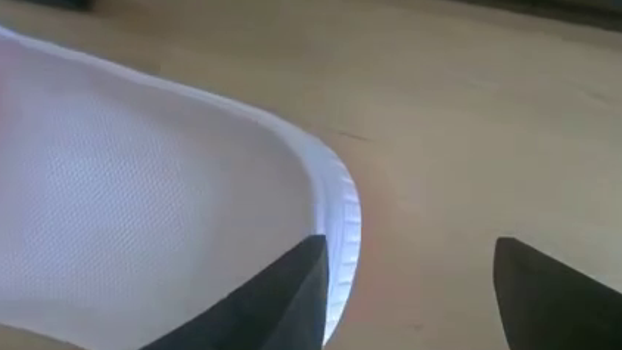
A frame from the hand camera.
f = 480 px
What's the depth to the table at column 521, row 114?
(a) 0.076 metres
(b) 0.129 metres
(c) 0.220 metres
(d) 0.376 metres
(b) 0.129 metres
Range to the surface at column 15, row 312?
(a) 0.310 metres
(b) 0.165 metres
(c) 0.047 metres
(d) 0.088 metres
(b) 0.165 metres
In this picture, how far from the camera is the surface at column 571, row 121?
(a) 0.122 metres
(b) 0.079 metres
(a) 0.122 metres
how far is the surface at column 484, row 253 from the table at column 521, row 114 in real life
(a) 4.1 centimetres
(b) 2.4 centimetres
(a) 4.1 centimetres
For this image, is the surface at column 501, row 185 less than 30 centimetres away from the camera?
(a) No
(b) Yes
(b) Yes
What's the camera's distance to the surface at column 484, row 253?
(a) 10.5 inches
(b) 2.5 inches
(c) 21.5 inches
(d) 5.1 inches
(d) 5.1 inches
